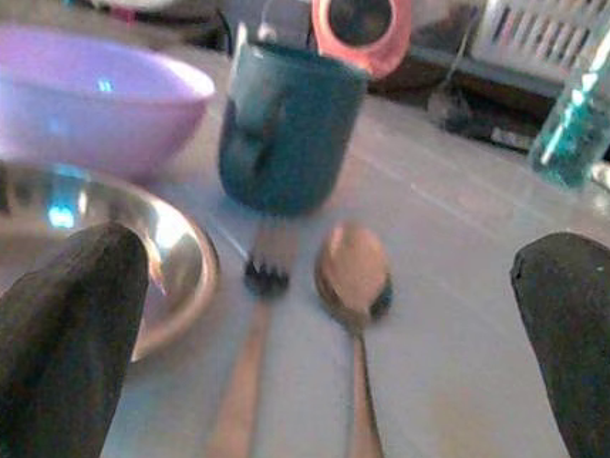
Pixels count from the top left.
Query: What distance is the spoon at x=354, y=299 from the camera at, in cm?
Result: 25.9 centimetres
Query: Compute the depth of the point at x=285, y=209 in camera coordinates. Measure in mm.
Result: 320 millimetres
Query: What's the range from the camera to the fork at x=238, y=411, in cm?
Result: 18.7 centimetres
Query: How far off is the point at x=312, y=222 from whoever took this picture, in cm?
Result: 33.1 centimetres
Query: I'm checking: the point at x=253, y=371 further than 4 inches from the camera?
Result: yes
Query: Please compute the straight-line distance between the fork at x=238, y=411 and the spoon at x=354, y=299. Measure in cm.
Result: 8.9 centimetres
